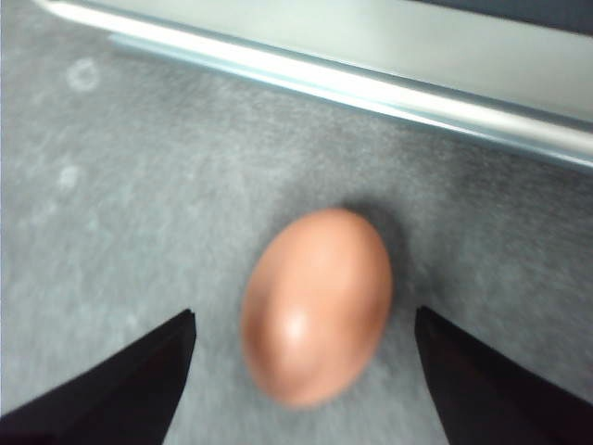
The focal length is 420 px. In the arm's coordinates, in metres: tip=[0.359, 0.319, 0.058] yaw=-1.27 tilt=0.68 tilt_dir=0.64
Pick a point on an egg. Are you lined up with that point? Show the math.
Egg: pixel (318, 306)
Spot straight below the gripper: (307, 321)
Offset right in the picture ~ 0.005 m
Offset up in the picture ~ 0.004 m
Picture right, in the arm's axes = (cos(yaw), sin(yaw)) = (cos(-1.27), sin(-1.27)) = (0.296, -0.955)
Picture up, in the arm's axes = (-sin(yaw), cos(yaw)) = (0.955, 0.296)
Move = offset right * picture right + offset up * picture up = 0.005 * (0.296, -0.955) + 0.004 * (0.955, 0.296) = (0.005, -0.004) m
Target = tip + move = (0.359, 0.319) + (0.005, -0.004) = (0.364, 0.315) m
Distance to move = sqrt(0.005**2 + (-0.004)**2) = 0.006 m
Lined up (within 0.02 m)? 0.006 < 0.02, so yes
